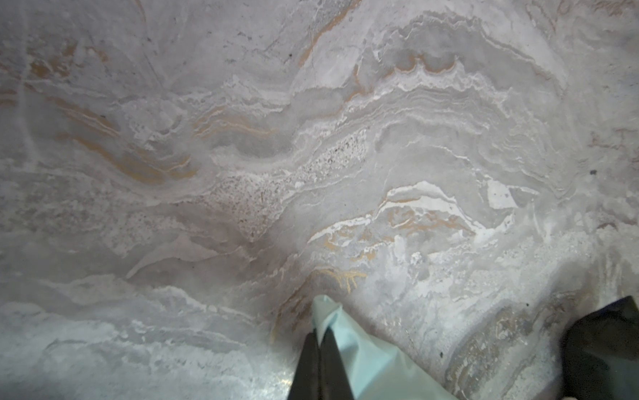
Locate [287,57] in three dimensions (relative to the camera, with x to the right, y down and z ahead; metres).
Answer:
(-0.017, -0.069, 0.128)

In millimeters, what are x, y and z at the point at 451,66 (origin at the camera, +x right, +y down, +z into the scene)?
(89, -85, 165)

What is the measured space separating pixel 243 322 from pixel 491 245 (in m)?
0.184

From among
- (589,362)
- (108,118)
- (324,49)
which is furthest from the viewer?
(589,362)

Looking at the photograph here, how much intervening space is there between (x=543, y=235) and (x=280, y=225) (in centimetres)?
22.8

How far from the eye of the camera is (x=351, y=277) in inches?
5.73

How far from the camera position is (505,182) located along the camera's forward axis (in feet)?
0.618

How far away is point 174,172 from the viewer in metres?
0.112

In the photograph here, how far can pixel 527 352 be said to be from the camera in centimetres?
20.6

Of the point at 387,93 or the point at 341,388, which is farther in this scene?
the point at 387,93

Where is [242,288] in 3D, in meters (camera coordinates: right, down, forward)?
(-0.040, 0.043, 0.124)

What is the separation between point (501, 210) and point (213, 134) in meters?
0.208

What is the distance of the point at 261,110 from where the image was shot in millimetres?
124

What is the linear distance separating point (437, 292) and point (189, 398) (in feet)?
0.520

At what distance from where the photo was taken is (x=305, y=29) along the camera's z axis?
0.131m

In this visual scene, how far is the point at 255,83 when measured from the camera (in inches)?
4.85

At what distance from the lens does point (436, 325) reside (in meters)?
0.170

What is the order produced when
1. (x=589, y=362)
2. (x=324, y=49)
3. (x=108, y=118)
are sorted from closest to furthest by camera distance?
(x=108, y=118)
(x=324, y=49)
(x=589, y=362)

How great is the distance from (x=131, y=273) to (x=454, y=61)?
0.722ft

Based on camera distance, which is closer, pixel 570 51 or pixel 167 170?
pixel 167 170

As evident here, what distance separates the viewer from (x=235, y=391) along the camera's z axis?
125mm

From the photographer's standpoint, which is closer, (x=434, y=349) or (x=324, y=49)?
(x=324, y=49)

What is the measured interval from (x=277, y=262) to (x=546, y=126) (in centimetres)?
24.1
